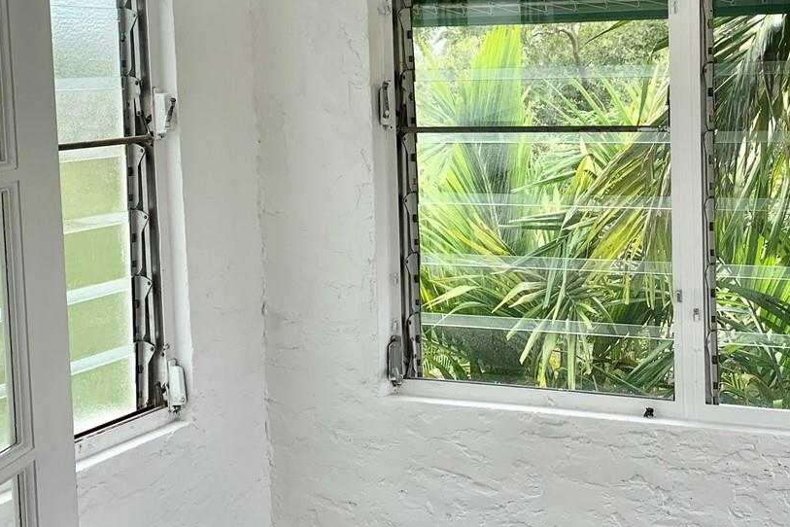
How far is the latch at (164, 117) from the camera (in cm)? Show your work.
Endpoints: (161, 91), (161, 138)
Physical size ≈ 13.7 cm
Size in pixels = 138 − 91 = 47 px
Focal length ≈ 1170 px
Distance from the camera = focal length × physical size / size in pixels = 1170 × 13.7 / 47 = 341.0 cm
